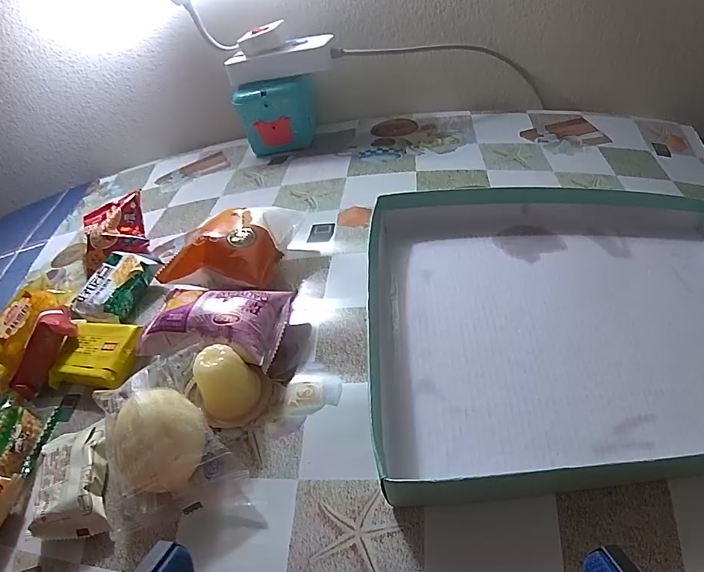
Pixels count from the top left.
* **farther item, the empty green tray located at 604,478 vs the spot at 540,31:** The spot at 540,31.
* **measured depth of the spot at 404,51:** 473 mm.
* **line length the empty green tray located at 604,478 to the spot at 242,319:** 220 mm.
* **depth difference (the spot at 416,112 farther than the spot at 422,205):** 202 mm.
* **Distance (the spot at 540,31, the spot at 32,309):** 596 mm.
